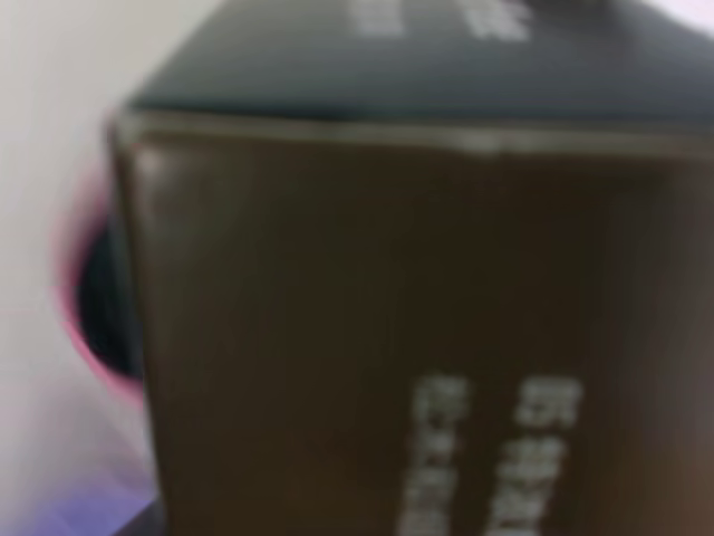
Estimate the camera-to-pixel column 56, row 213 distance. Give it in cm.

Roughly 28.9 cm.

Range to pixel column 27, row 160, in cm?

Roughly 28.7 cm.

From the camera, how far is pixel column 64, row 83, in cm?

Roughly 29.0 cm.

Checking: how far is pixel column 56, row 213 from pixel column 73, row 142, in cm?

Roughly 3.1 cm.

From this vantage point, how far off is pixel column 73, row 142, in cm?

Roughly 29.1 cm.

